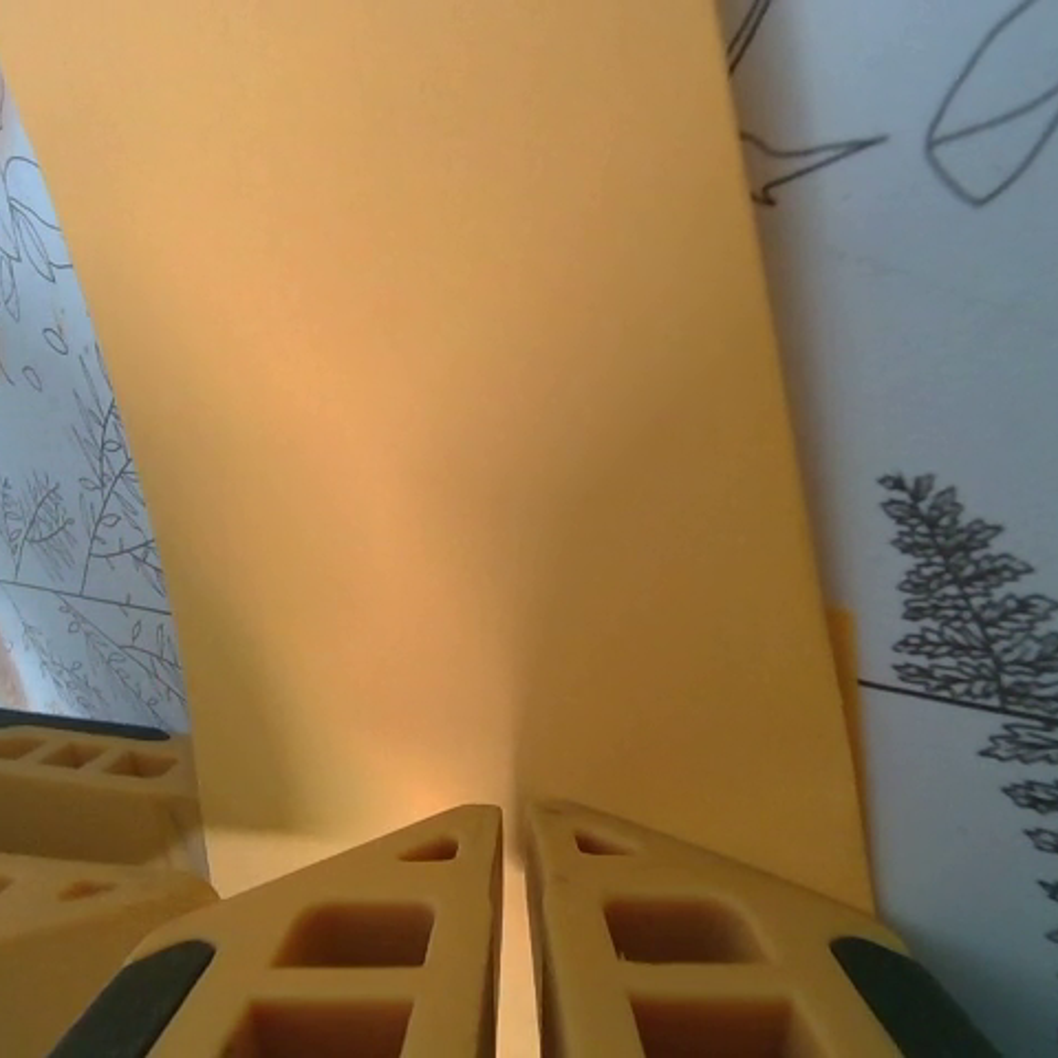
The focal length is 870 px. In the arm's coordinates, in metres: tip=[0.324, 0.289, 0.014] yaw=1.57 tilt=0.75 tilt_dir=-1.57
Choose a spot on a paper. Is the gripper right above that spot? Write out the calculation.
Paper: pixel (417, 258)
Where the gripper would land: (528, 837)
Offset right in the image ≈ -0.013 m
Offset up in the image ≈ 0.060 m
Image right, in the arm's axes = (cos(yaw), sin(yaw)) = (cos(1.57), sin(1.57)) = (0.001, 1.000)
Image up, in the arm's axes = (-sin(yaw), cos(yaw)) = (-1.000, 0.001)
Move = offset right × image right + offset up × image up = -0.013 × (0.001, 1.000) + 0.060 × (-1.000, 0.001) = (-0.060, -0.013) m
Goal = tip + move = (0.324, 0.289) + (-0.060, -0.013) = (0.264, 0.276) m
Distance to move = √((-0.060)² + (-0.013)²) = 0.061 m
Lined up (within 0.02 m)? 0.061 ≥ 0.02, so no
